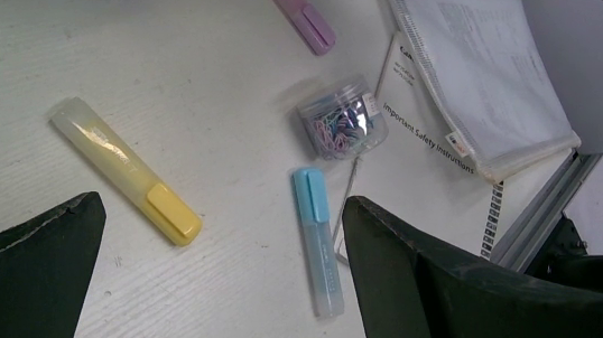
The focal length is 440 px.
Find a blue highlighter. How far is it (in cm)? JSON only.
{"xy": [315, 241], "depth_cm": 34.4}
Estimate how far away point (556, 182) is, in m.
0.611
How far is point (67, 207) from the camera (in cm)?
12.7
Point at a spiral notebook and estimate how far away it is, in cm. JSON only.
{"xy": [481, 73], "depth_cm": 51.5}
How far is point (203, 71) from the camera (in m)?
0.336
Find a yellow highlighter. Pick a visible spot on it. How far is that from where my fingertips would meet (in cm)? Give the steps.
Where the fingertips would meet: pixel (221, 205), depth ≈ 14.9 cm
Yellow highlighter: pixel (124, 169), depth ≈ 27.6 cm
Ahead = object depth - fingertip depth = 27.6 - 14.9 = 12.7 cm
Right of the fingertips ≈ -6.5 cm
Down from the fingertips ≈ -0.8 cm
Total distance = √(ahead² + right² + down²) = √(12.7² + (-6.5)² + (-0.8)²) = 14.3 cm
